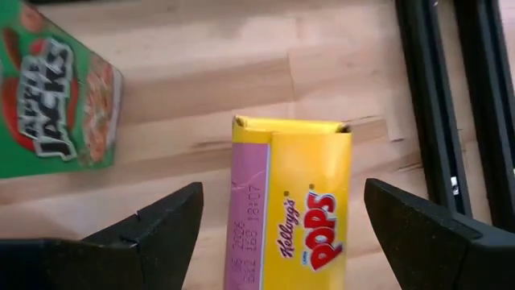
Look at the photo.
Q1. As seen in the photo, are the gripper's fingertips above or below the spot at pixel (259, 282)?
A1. above

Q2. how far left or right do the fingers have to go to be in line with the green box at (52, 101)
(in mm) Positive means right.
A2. -115

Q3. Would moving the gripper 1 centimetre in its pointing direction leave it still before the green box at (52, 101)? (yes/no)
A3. yes

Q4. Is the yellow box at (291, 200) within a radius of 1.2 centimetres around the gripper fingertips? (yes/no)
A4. no

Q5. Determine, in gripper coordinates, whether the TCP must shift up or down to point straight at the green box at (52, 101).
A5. up

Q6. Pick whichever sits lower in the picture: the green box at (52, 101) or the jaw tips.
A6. the jaw tips

